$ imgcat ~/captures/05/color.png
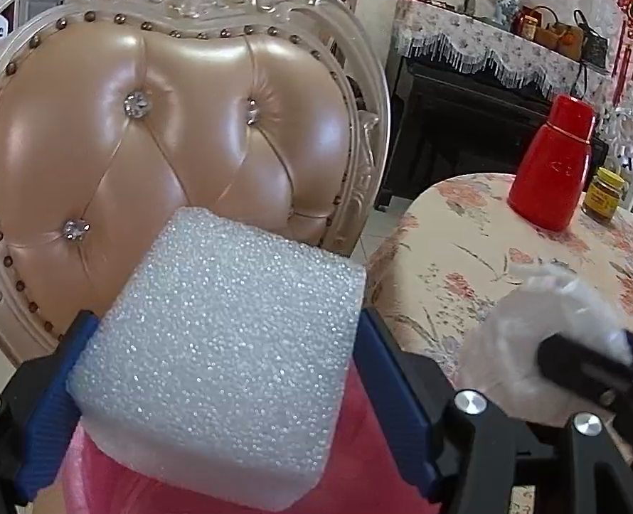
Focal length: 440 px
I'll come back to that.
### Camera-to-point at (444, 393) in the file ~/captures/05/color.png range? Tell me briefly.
Close to 0.089m.

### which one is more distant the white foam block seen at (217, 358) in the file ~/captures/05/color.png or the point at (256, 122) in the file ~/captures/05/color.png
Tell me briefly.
The point at (256, 122) in the file ~/captures/05/color.png.

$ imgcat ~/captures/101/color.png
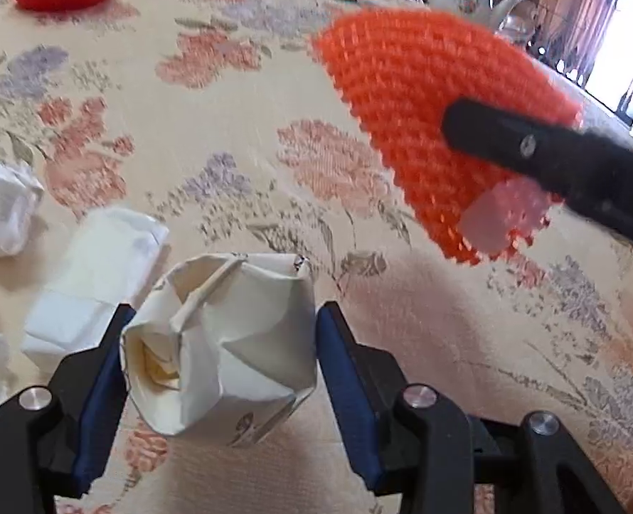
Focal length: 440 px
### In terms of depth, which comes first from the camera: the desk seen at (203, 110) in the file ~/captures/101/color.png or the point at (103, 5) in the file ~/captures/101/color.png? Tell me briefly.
Going with the desk seen at (203, 110) in the file ~/captures/101/color.png.

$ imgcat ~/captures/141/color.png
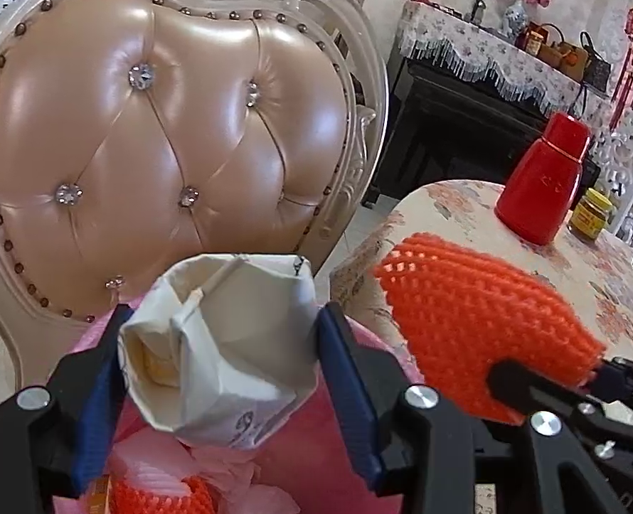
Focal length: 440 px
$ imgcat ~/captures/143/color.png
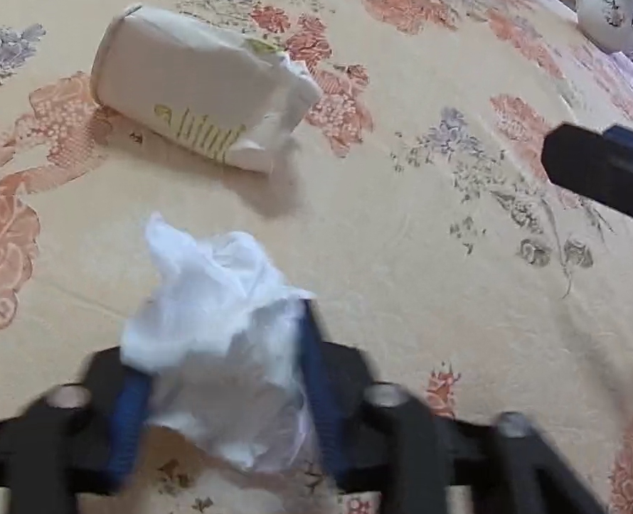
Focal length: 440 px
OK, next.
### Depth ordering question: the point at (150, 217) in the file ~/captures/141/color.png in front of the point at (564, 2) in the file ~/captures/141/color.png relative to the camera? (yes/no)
Yes

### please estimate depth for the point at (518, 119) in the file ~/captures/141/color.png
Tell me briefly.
Looks like 2.360m.

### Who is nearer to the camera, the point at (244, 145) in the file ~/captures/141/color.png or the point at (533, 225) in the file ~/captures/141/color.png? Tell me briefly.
That would be the point at (244, 145) in the file ~/captures/141/color.png.

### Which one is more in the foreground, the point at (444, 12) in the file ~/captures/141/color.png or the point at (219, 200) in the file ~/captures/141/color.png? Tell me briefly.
That's the point at (219, 200) in the file ~/captures/141/color.png.

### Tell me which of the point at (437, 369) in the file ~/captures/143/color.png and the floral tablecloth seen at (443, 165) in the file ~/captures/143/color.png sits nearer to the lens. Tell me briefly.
Going with the point at (437, 369) in the file ~/captures/143/color.png.

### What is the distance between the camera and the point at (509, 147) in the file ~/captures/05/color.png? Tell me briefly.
About 2.431m.

